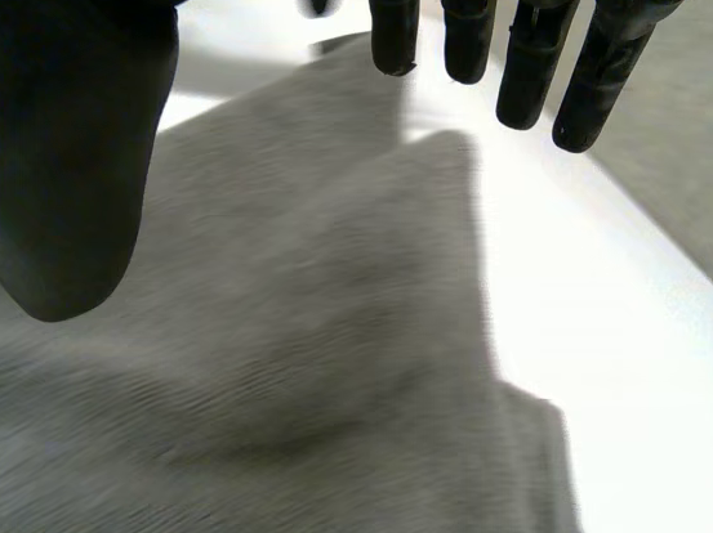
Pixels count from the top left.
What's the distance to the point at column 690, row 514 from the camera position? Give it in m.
0.367
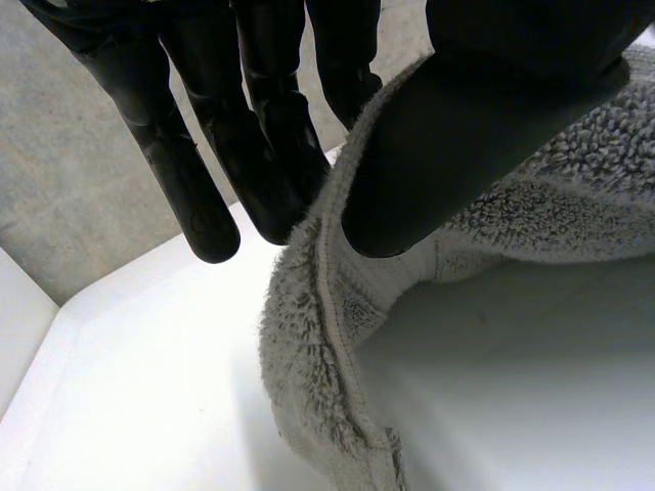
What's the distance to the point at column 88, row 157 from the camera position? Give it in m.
0.590
